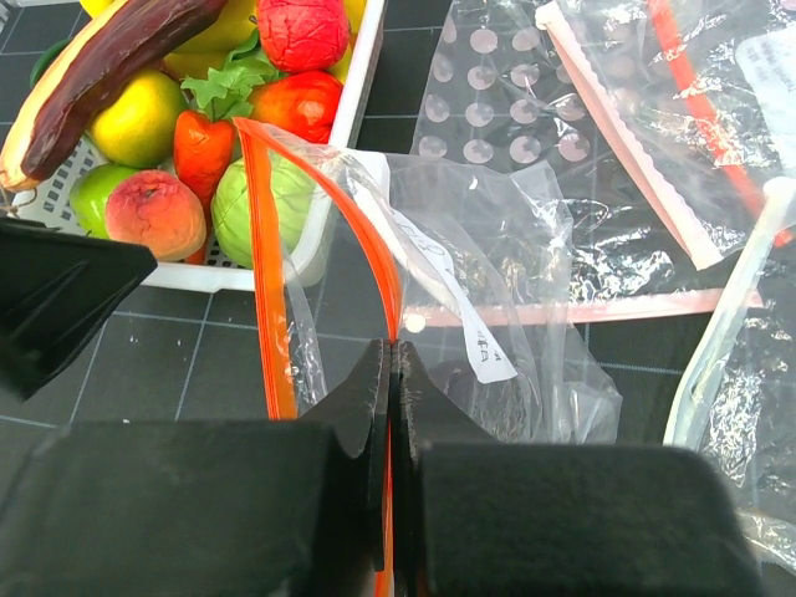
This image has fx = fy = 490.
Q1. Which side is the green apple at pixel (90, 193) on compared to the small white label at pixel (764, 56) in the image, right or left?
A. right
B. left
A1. B.

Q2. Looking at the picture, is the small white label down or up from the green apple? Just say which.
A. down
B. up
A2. B.

